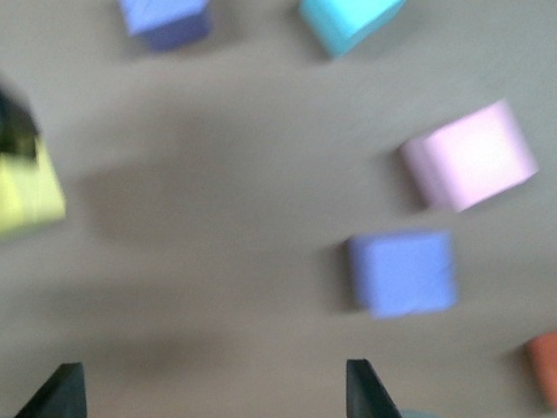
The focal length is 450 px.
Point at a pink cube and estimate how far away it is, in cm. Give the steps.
Pixel: (477, 156)
Edges: (452, 121), (487, 197)
Size in the image = √((487 − 452)² + (197 − 121)²) = 84 px
Physical size ≈ 6.5 cm
Depth = focal length × physical size ÷ size in the image = 450 × 6.5 ÷ 84 = 34.8 cm
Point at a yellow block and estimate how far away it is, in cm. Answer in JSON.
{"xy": [22, 186], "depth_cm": 25.5}
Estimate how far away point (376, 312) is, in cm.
34.9
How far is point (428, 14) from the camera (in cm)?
39.6
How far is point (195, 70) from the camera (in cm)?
40.2
